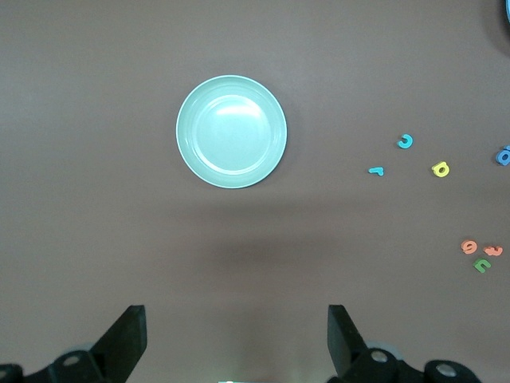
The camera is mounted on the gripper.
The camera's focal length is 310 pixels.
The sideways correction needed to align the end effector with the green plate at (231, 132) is 38 mm left.
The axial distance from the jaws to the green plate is 413 mm.
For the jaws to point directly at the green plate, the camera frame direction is up.
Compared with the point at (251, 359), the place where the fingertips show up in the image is higher.
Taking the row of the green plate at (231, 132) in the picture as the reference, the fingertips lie below it.
